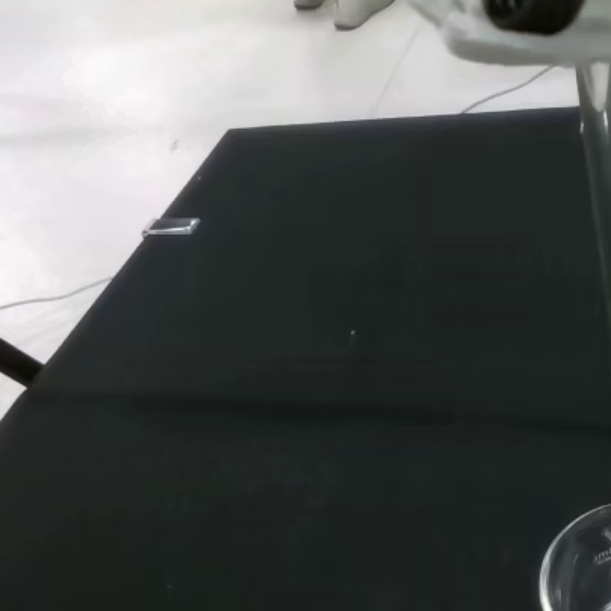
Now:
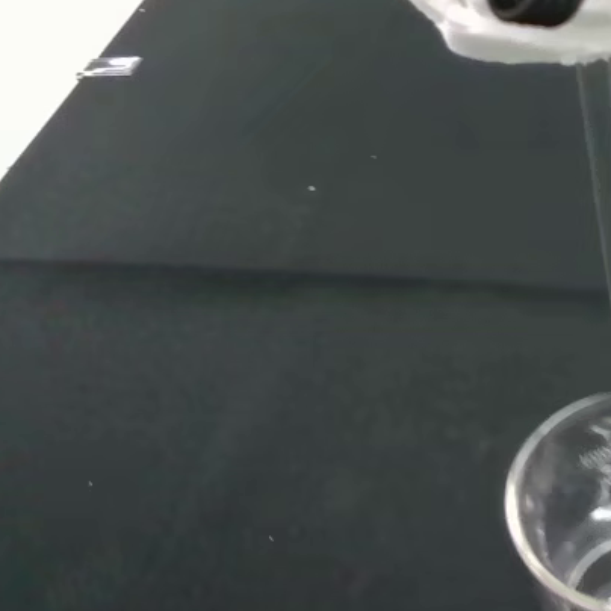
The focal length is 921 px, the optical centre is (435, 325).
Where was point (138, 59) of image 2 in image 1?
[197, 221]
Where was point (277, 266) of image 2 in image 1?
[326, 400]
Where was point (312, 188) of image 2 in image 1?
[352, 332]
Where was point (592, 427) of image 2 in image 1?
[604, 532]
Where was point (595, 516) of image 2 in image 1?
[606, 608]
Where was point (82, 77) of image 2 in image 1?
[147, 235]
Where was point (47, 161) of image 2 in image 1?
[120, 307]
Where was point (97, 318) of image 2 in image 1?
[170, 444]
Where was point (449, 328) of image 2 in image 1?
[476, 454]
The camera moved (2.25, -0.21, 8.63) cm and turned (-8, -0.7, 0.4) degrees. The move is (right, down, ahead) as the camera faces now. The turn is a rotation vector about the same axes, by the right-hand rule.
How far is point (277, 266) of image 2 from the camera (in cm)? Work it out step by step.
Same point in image 1: (326, 400)
Lens distortion: small
Without the rotation = (326, 400) rotated by (8, 0.7, -0.4) degrees = (338, 272)
Parallax in x = 338 − 277 = 61 px
Pixels from centre = 338 − 435 = -97 px
Depth = (focal length × move right − pixels from centre × move ahead) / parallax = (921 × 2.25 − (-97) × 8.63) / 61 = (2072.25 − (-837.11)) / 61 = 2909.36 / 61 = 47.7 cm
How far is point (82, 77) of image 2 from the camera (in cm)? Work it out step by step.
Same point in image 1: (147, 235)
Lens distortion: small
Without the rotation = (147, 235) rotated by (8, 0.7, -0.4) degrees = (152, 105)
Parallax in x = 152 − 82 = 70 px
Pixels from centre = 152 − 435 = -283 px
Depth = (focal length × move right − pixels from centre × move ahead) / parallax = (921 × 2.25 − (-283) × 8.63) / 70 = (2072.25 − (-2442.29)) / 70 = 4514.54 / 70 = 64.5 cm
